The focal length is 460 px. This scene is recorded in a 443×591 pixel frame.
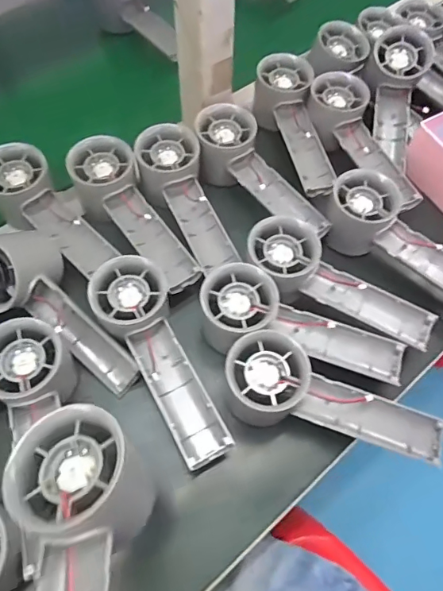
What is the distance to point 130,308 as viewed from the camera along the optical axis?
0.342 m

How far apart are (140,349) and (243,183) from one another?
18.1cm

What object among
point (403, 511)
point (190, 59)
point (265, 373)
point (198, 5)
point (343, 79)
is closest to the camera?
point (265, 373)

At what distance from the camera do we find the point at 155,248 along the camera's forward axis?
0.394 metres

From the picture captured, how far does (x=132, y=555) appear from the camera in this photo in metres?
0.352

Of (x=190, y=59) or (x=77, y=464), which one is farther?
(x=190, y=59)

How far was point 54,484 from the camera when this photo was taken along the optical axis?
0.723ft

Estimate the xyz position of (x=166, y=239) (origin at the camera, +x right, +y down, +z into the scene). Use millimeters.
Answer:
(-48, -49, 395)

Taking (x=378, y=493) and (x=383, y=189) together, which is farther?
(x=378, y=493)

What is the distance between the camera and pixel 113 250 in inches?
15.09

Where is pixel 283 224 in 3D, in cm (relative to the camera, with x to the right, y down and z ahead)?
(5.1, -5.9, 37.8)

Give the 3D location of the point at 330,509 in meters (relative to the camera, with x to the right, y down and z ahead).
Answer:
(0.207, 0.405, 0.886)

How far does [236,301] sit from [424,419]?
0.521 ft

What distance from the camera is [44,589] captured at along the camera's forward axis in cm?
20.6

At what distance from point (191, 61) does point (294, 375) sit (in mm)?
294

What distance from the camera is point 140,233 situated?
39.7cm

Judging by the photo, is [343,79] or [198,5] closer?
[198,5]

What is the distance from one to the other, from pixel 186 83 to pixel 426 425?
1.194 ft

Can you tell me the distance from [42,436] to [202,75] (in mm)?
339

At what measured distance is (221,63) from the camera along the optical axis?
421mm

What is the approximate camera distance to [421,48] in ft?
1.448

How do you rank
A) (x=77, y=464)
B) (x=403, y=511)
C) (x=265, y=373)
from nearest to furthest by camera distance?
(x=77, y=464), (x=265, y=373), (x=403, y=511)

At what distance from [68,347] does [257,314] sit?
0.488 feet
